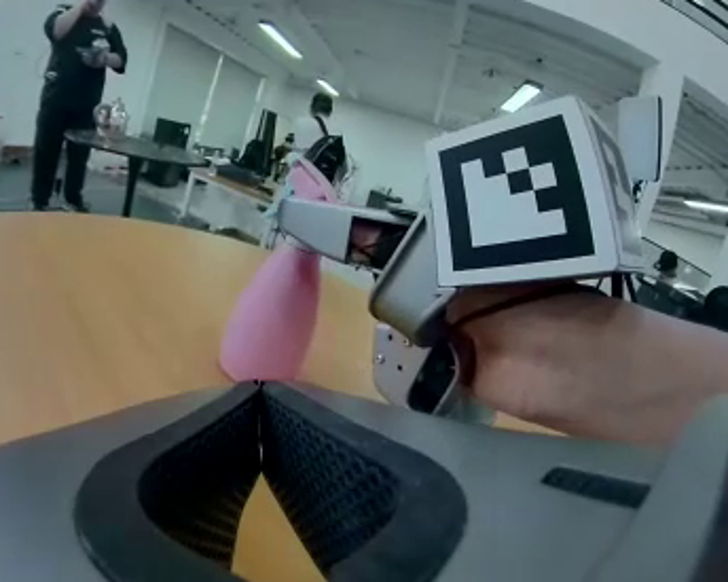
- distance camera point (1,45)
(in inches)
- Its depth is about 37.0 in.
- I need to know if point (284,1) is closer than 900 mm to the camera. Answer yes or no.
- No
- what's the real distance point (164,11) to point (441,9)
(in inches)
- About 116.3 in apart.
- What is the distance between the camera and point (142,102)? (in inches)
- Estimated at 103.2 in.
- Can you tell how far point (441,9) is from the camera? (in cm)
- About 180.5 cm from the camera.
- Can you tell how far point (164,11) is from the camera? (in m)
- Depth: 2.183 m.
